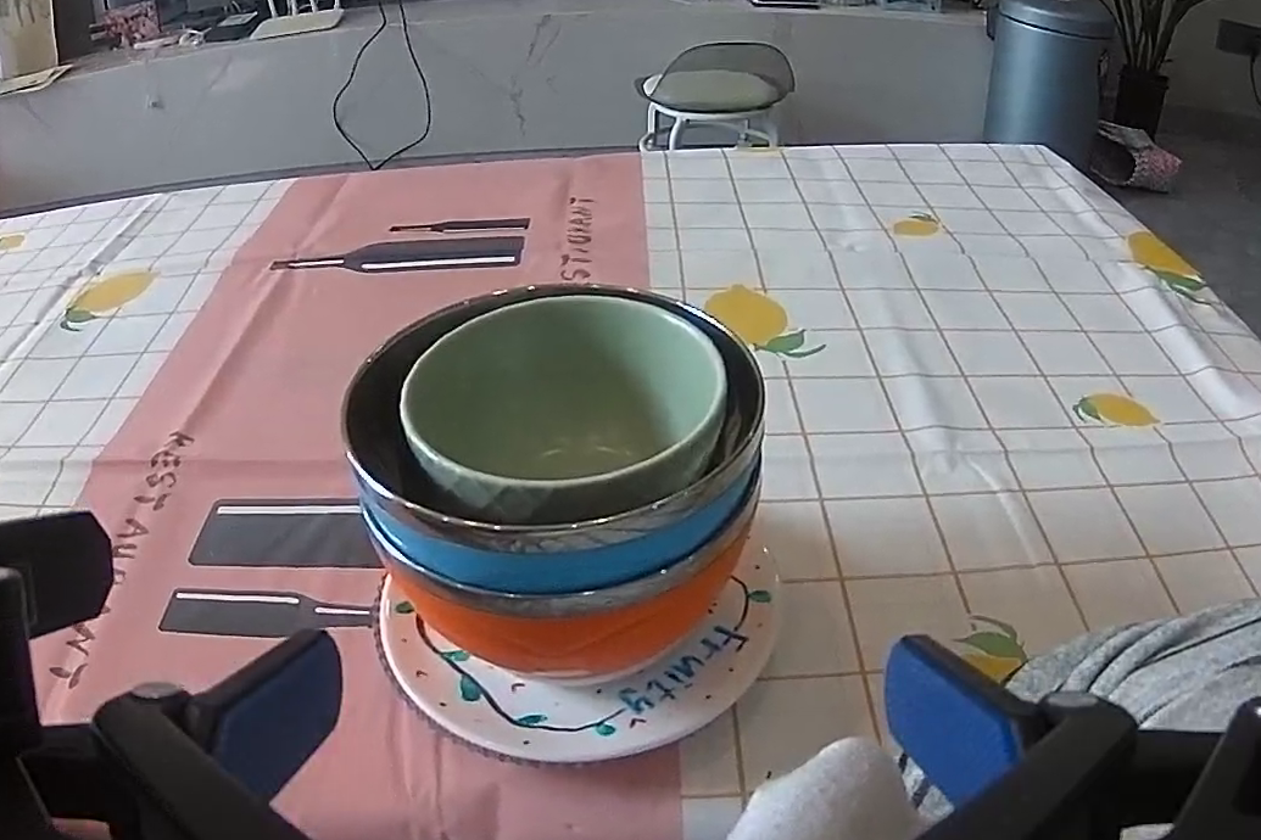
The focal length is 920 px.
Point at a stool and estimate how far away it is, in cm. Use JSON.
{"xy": [736, 85], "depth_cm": 153.5}
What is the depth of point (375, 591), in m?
0.360
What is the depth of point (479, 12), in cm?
174.3
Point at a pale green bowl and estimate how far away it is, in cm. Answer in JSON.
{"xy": [546, 410], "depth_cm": 30.4}
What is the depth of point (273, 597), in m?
0.357
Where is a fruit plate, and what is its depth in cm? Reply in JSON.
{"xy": [662, 701], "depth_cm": 29.7}
